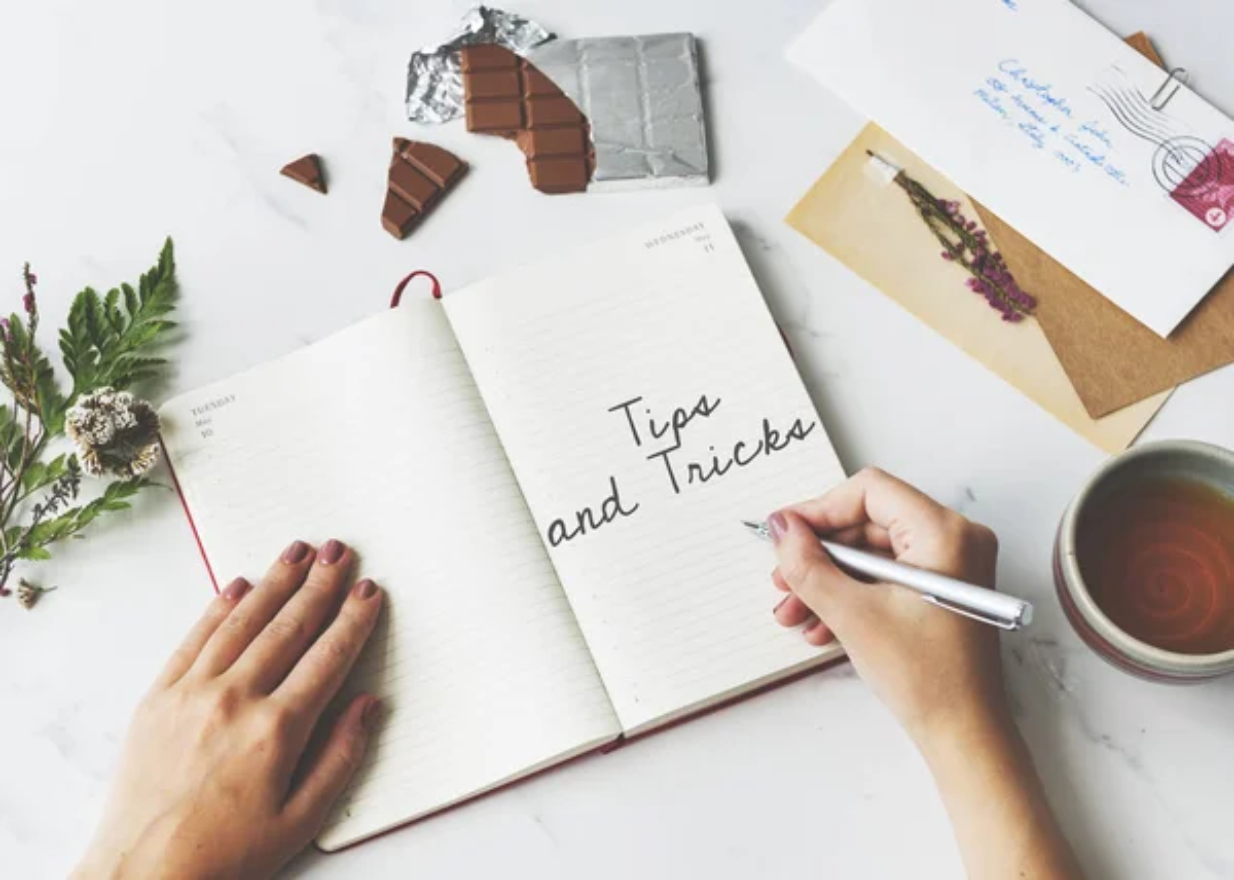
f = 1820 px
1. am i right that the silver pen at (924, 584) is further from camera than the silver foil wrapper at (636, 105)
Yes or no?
no
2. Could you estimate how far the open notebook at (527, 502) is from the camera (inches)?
I'd say 32.9 in.
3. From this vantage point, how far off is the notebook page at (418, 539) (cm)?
It's about 82.9 cm away.
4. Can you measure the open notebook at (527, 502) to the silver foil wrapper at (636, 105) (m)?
It comes to 0.206 m.
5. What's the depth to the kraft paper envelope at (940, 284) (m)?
Depth: 0.879 m.
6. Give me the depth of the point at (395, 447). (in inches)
The point at (395, 447) sits about 32.9 in away.
